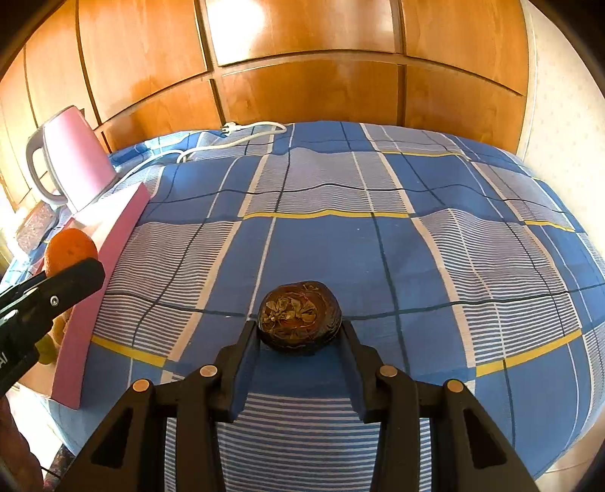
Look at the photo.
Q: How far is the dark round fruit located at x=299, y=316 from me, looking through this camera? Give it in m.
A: 0.108 meters
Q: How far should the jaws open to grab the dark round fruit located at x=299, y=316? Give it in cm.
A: 4.1 centimeters
